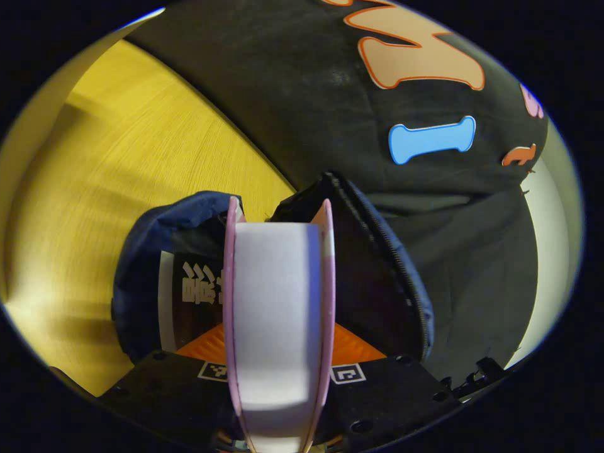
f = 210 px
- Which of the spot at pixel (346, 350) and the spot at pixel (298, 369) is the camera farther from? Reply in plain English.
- The spot at pixel (346, 350) lies farther out.
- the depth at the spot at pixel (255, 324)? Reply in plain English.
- 6.8 cm from the camera.
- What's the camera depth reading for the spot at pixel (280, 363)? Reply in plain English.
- About 6.4 cm.
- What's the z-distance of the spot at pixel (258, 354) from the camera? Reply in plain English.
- 6.4 cm from the camera.
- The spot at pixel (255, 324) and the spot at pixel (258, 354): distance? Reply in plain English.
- Looks like 1.6 cm.
